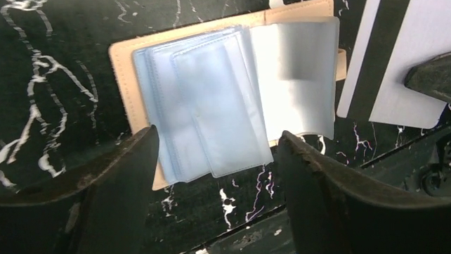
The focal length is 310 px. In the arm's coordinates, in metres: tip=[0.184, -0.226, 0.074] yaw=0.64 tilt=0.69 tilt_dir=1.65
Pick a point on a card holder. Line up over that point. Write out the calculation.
Card holder: at (220, 96)
Spot straight below the gripper: (185, 104)
Error right in the image: about 0.024 m
Error up in the image: about 0.002 m
Image right, in the arm's axes = (cos(yaw), sin(yaw)) = (cos(0.64), sin(0.64)) = (0.802, 0.597)
Image up, in the arm's axes = (-sin(yaw), cos(yaw)) = (-0.597, 0.802)
Move = error right * image right + error up * image up = 0.024 * (0.802, 0.597) + 0.002 * (-0.597, 0.802) = (0.018, 0.016) m
Goal = tip + move = (0.184, -0.226) + (0.018, 0.016) = (0.202, -0.210) m
Length of the move = sqrt(0.018^2 + 0.016^2) = 0.024 m
Lined up before moving (within 0.02 m)? 0.024 >= 0.02, so no
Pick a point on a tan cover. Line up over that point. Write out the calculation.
Tan cover: at (316, 8)
Spot straight below the gripper: (185, 104)
Error right in the image: about 0.099 m
Error up in the image: about 0.058 m
Image right, in the arm's axes = (cos(yaw), sin(yaw)) = (cos(0.64), sin(0.64)) = (0.802, 0.597)
Image up, in the arm's axes = (-sin(yaw), cos(yaw)) = (-0.597, 0.802)
Move = error right * image right + error up * image up = 0.099 * (0.802, 0.597) + 0.058 * (-0.597, 0.802) = (0.045, 0.106) m
Goal = tip + move = (0.184, -0.226) + (0.045, 0.106) = (0.229, -0.120) m
Length of the move = sqrt(0.045^2 + 0.106^2) = 0.115 m
Lined up before moving (within 0.02 m)? 0.115 >= 0.02, so no
